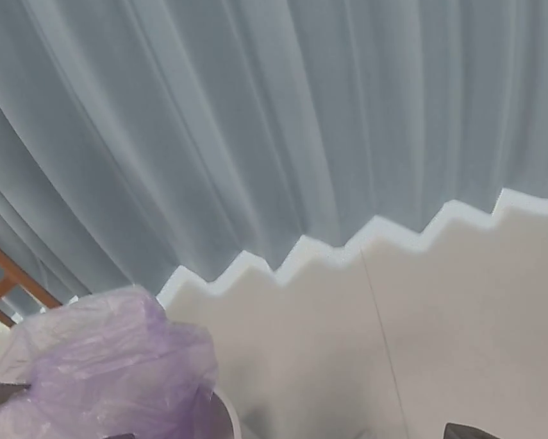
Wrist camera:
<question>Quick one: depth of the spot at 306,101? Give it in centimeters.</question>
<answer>62.2</answer>
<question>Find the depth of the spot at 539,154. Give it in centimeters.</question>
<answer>69.7</answer>
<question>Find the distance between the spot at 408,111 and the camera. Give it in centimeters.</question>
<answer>63.4</answer>
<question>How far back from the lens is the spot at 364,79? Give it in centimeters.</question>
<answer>67.5</answer>
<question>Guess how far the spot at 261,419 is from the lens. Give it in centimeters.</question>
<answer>58.7</answer>
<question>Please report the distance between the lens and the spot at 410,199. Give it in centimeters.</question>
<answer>76.1</answer>
